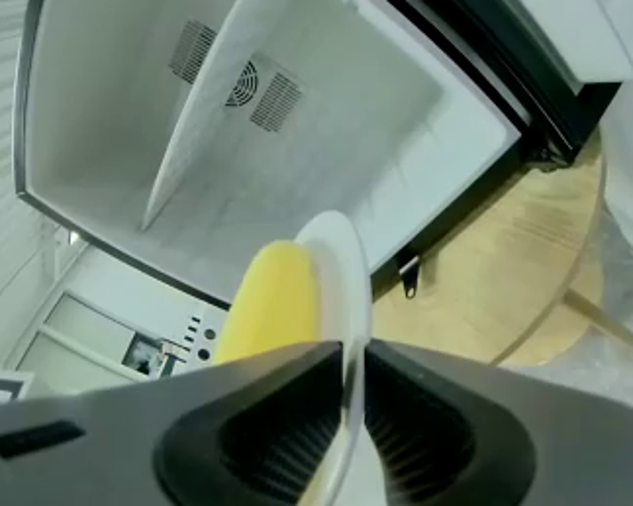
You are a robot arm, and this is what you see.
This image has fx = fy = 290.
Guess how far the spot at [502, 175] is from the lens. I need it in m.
I'd say 0.249 meters.
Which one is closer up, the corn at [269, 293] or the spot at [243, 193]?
The corn at [269, 293], it seems.
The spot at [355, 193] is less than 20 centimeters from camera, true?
no
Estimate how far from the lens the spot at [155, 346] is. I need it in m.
Somewhere near 5.050 meters.
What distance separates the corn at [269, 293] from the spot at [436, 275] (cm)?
Around 22.6 centimeters, point to point.
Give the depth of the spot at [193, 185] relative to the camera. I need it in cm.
The spot at [193, 185] sits about 47.6 centimeters away.
